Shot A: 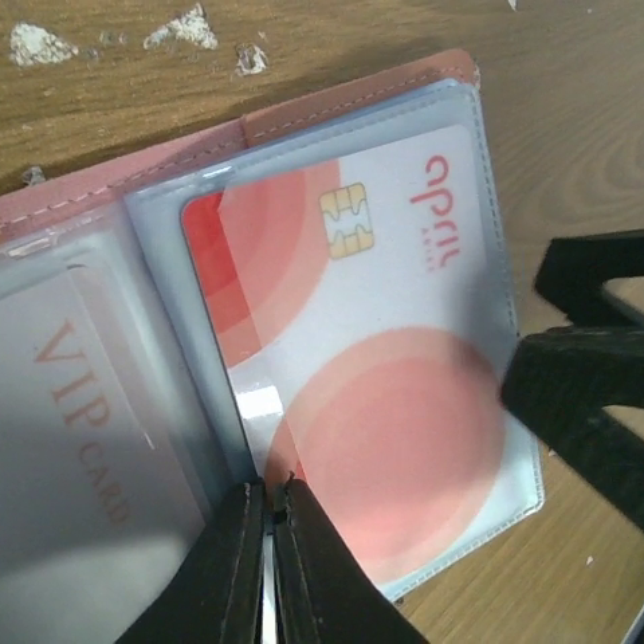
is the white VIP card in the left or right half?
Left.
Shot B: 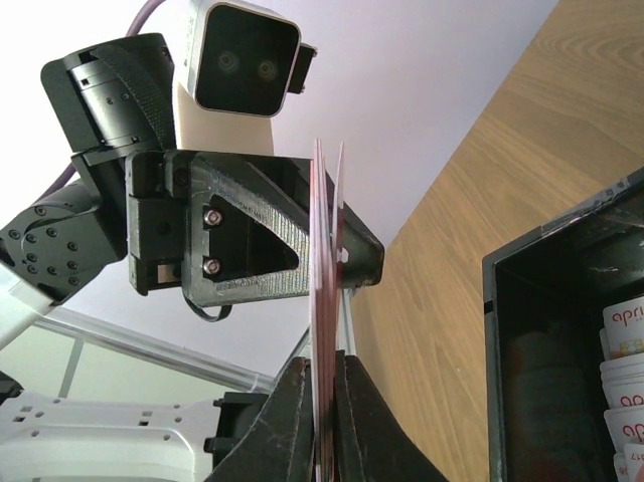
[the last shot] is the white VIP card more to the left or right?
Right.
